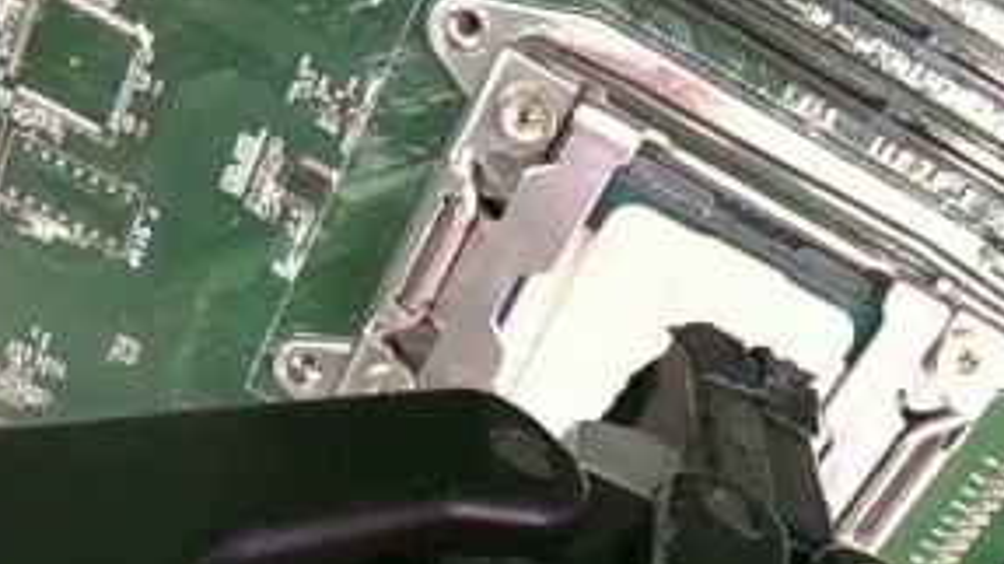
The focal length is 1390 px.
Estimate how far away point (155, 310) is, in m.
0.20
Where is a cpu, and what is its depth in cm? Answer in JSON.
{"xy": [638, 299], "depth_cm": 19.1}
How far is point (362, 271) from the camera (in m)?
0.20
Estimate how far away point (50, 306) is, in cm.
20.6
